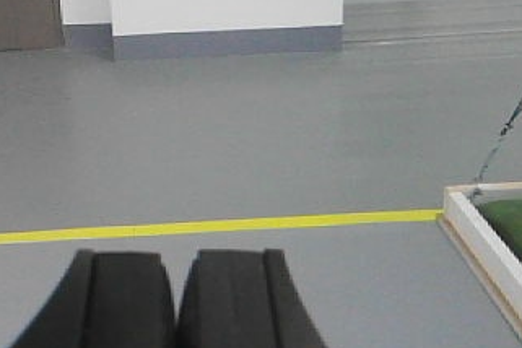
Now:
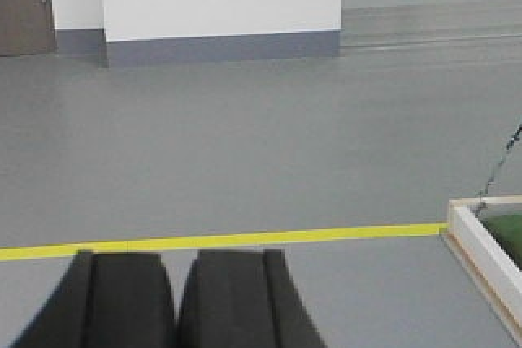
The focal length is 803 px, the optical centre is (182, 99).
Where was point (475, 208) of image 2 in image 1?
[470, 195]
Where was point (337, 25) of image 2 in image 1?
[339, 20]
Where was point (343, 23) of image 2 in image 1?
[345, 18]
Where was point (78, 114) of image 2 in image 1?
[86, 106]
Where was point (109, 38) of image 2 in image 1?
[116, 32]
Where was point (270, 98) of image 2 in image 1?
[273, 91]
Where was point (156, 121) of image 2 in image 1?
[162, 112]
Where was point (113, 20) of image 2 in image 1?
[120, 15]
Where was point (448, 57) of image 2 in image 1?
[448, 52]
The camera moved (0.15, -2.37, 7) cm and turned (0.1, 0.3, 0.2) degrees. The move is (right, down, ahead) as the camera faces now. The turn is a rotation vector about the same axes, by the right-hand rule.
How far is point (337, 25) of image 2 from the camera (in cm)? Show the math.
Same point in image 1: (339, 20)
Lens distortion: small
With the camera's turn undone = (339, 20) rotated by (-0.1, -0.3, -0.2) degrees = (334, 21)
Disparity in y = 21 - 25 = -4 px, too small to triangulate
Estimated depth ≈ 328.9 cm
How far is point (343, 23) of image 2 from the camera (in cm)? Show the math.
Same point in image 1: (345, 18)
Lens distortion: small
With the camera's turn undone = (345, 18) rotated by (-0.1, -0.3, -0.2) degrees = (340, 19)
Disparity in y = 19 - 23 = -4 px, too small to triangulate
Estimated depth ≈ 340.2 cm
